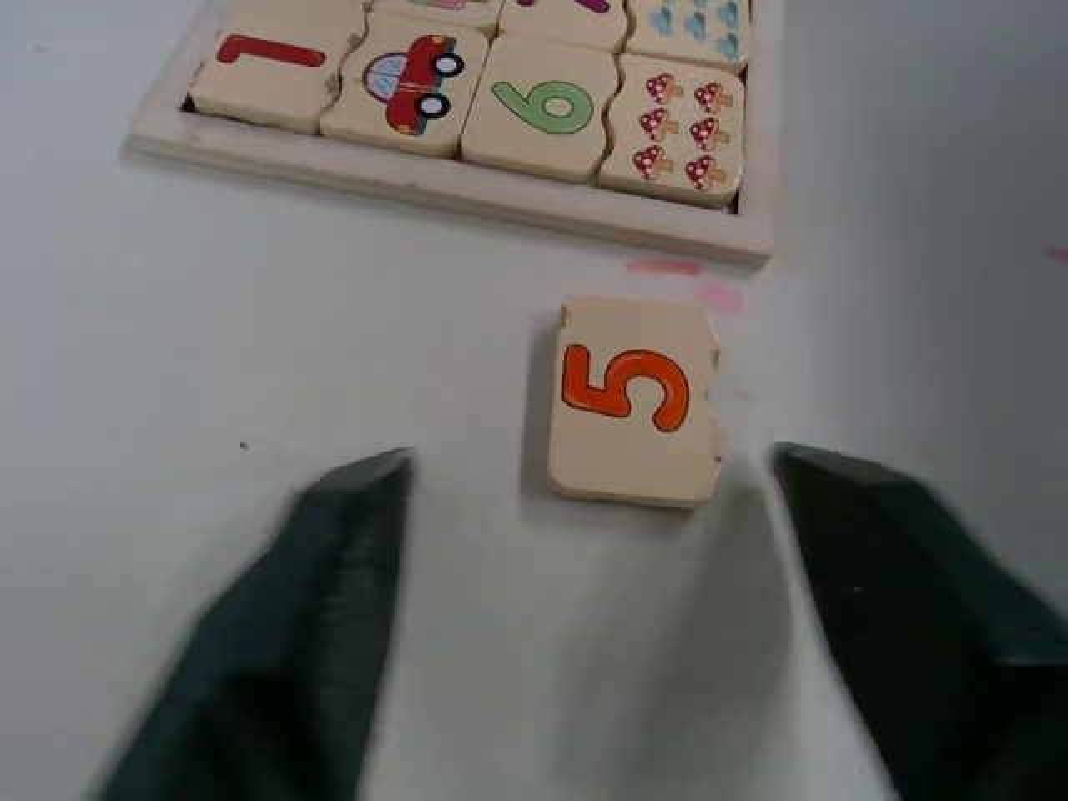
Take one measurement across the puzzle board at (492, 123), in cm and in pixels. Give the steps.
Actual span: about 13.0 cm
Opposite edges: (140, 113), (778, 132)
Apparent span = sqrt((778 - 140)^2 + (132 - 113)^2) = 638 px
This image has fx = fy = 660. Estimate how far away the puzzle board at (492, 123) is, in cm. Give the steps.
Distance = focal length * actual span / apparent span = 660 * 13.0 / 638 = 13.4 cm
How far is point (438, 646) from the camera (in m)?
0.093
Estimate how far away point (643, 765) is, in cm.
8.8
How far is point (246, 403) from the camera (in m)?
0.106
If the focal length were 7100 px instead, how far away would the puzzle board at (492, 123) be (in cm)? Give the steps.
Distance = focal length * actual span / apparent span = 7100 * 13.0 / 638 = 144.7 cm
